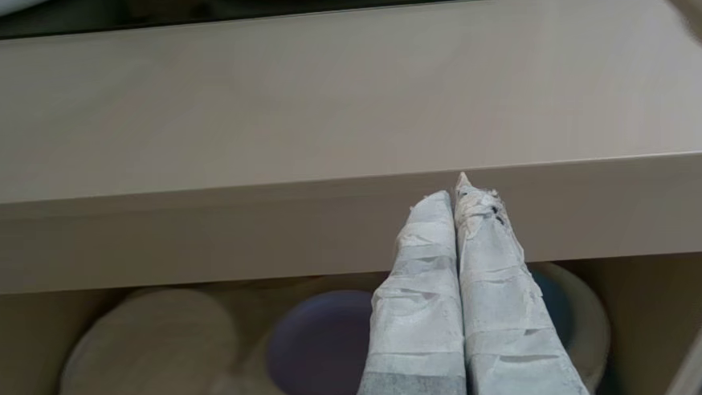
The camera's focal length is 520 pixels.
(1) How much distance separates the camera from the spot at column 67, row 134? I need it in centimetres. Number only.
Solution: 41.1
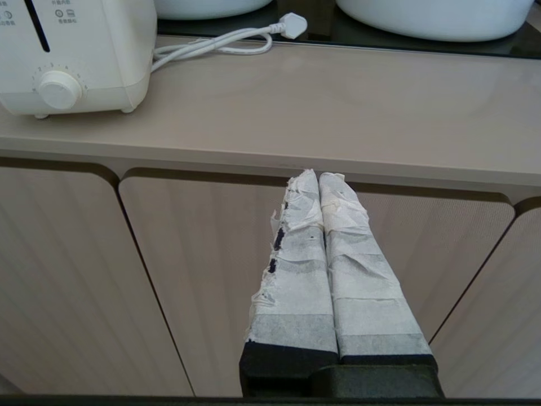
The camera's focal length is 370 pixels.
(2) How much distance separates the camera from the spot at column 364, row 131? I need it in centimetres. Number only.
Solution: 37.0
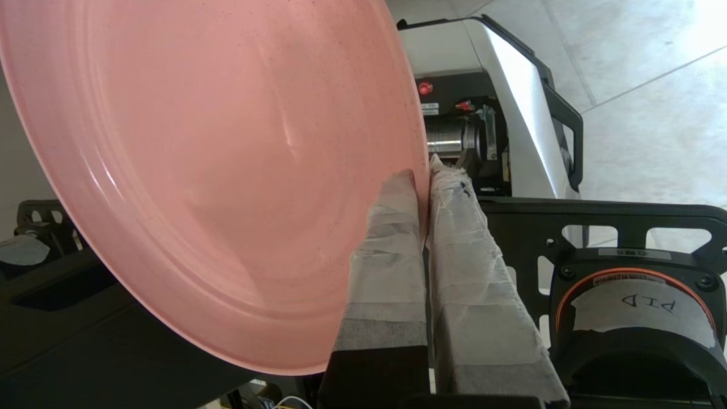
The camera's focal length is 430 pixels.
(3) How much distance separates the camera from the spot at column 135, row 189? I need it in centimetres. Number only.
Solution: 22.8
